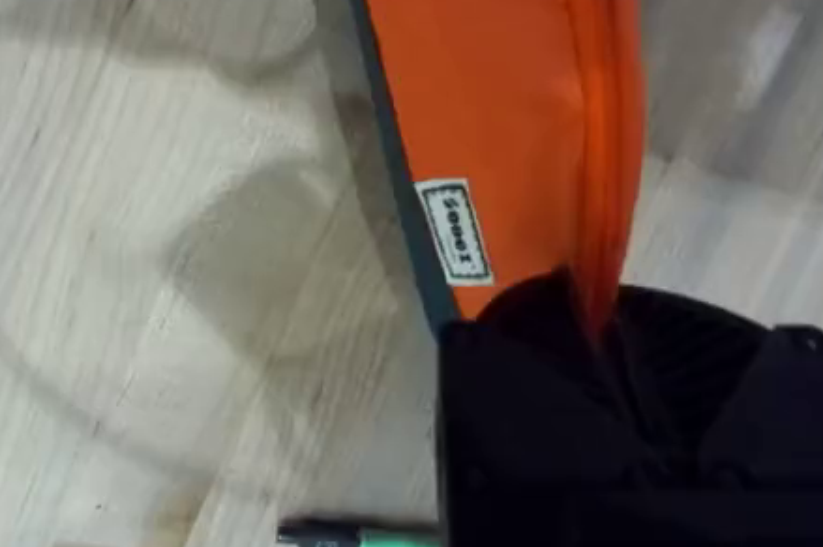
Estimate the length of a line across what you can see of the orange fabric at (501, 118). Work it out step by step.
Real size ≈ 7.1 cm
Endpoints: (399, 124), (642, 110)
Size in the image = √((642 - 399)² + (124 - 110)²) = 243 px
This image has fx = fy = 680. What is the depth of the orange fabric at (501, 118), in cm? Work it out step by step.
Distance from the camera = focal length · real size / size in the image = 680 · 7.1 / 243 = 19.9 cm
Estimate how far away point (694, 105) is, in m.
0.29
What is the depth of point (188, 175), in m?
0.25
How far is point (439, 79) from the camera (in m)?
0.20
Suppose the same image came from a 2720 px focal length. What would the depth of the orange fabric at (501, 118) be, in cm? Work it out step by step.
Distance from the camera = focal length · real size / size in the image = 2720 · 7.1 / 243 = 79.5 cm
